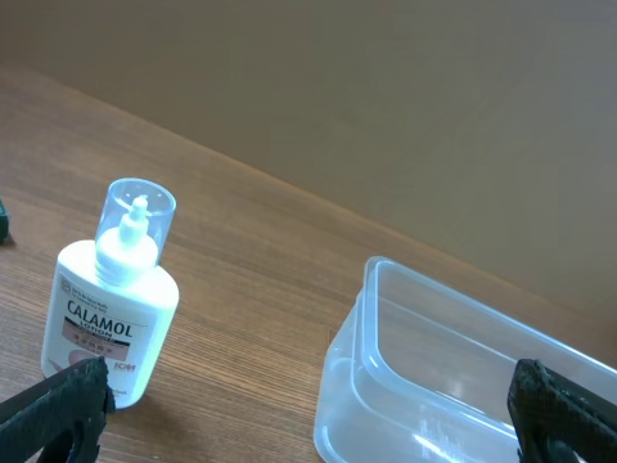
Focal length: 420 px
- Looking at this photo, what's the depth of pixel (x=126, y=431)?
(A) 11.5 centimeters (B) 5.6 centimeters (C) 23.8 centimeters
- C
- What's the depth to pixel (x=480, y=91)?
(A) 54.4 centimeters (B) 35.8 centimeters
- A
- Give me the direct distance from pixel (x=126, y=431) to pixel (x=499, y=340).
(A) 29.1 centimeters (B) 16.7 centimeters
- A
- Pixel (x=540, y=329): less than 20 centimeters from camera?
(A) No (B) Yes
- A
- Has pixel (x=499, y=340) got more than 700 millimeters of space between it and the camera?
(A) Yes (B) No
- B
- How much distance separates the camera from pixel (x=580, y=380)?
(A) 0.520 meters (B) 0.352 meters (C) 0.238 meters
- B
